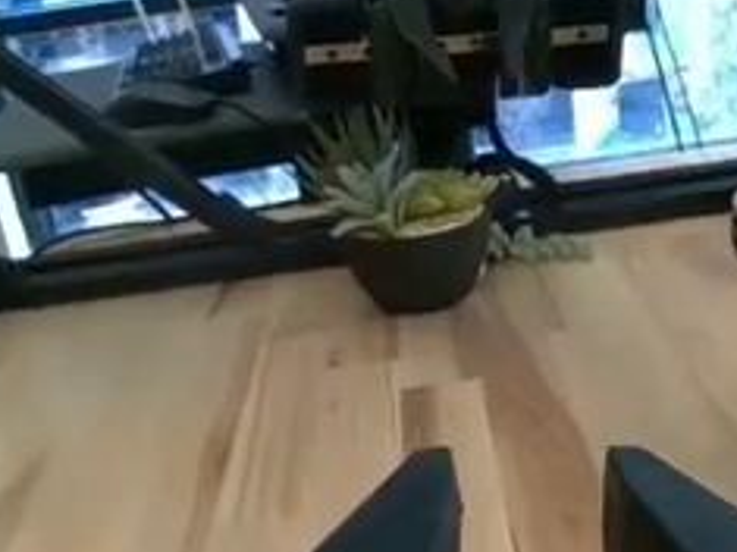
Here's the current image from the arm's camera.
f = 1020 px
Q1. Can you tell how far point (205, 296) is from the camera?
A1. 0.750 m

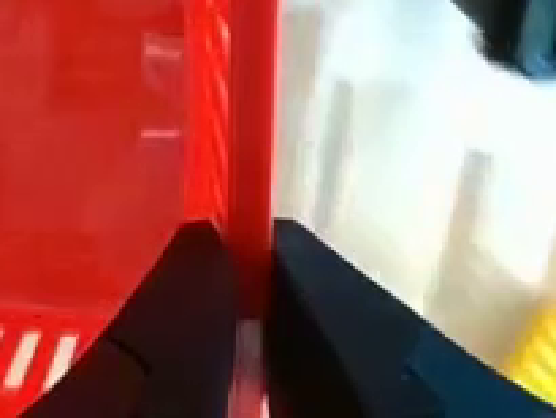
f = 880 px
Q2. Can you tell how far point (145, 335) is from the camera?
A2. 0.075 m

